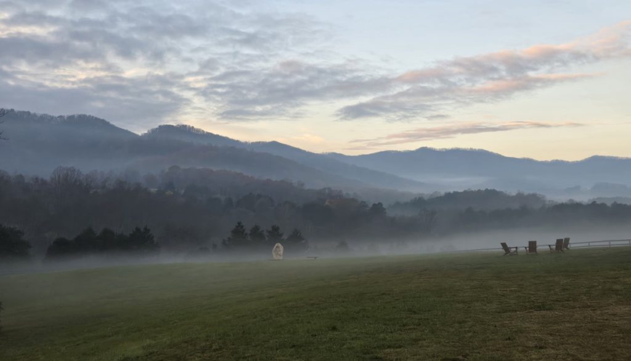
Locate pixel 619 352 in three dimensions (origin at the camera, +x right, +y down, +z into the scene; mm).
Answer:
(8154, 4610, 13195)

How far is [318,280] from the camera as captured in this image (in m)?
38.3

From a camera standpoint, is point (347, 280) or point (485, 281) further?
point (347, 280)

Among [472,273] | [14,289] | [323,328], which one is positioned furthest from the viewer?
[14,289]

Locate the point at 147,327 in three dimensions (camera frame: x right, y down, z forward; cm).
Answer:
(-882, 774, 2586)

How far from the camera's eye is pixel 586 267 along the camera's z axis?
93.2 ft

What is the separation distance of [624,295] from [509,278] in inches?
297

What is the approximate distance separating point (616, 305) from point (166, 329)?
19442 mm

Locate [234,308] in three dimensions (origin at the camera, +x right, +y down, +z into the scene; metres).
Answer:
(-4.45, 7.04, 27.05)

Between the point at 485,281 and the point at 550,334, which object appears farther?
the point at 485,281

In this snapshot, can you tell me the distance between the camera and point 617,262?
29.7 metres

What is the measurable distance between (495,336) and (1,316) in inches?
1518

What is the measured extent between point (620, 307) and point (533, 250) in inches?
1056

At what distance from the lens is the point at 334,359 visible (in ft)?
49.1

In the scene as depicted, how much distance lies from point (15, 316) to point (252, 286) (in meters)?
18.6

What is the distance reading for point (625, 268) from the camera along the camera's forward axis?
2645 cm

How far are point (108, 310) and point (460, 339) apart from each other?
28300mm

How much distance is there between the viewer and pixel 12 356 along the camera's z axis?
23.5 m

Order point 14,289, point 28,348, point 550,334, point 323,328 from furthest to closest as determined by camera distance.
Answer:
point 14,289 → point 28,348 → point 323,328 → point 550,334

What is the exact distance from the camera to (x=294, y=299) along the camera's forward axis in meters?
27.3

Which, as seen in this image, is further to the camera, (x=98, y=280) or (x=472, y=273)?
(x=98, y=280)

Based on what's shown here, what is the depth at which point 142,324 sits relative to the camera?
88.9 ft

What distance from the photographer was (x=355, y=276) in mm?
38219
